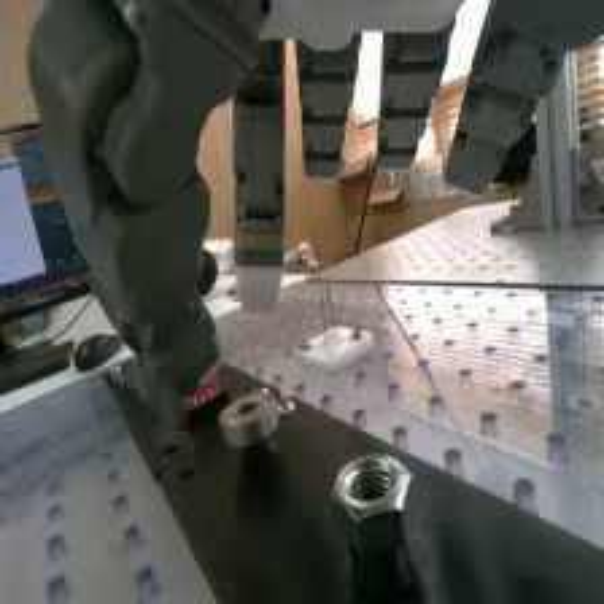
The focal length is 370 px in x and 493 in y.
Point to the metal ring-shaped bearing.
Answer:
[249,419]

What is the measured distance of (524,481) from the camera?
0.374 ft

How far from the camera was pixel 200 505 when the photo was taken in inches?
5.27

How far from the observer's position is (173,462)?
0.163 meters

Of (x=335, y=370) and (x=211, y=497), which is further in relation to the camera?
(x=335, y=370)

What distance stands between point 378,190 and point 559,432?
127.50 inches

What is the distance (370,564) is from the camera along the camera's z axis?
8.8 cm

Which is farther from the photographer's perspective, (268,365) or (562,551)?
(268,365)

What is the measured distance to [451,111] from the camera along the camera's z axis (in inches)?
103.39

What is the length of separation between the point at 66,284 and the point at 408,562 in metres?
0.971

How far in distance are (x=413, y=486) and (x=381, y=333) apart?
14.2cm

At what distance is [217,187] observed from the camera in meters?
2.637

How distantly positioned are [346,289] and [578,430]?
0.271 m

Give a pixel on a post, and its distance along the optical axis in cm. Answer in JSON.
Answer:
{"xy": [370, 486], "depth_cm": 9.7}

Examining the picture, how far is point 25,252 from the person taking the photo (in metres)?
0.832

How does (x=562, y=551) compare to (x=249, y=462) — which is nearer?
(x=562, y=551)

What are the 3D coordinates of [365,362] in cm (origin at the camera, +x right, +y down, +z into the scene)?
(3.5, 2.8, 22.0)

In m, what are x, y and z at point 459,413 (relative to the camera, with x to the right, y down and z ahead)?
(0.064, 0.035, 0.152)

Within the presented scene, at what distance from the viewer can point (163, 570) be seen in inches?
4.78
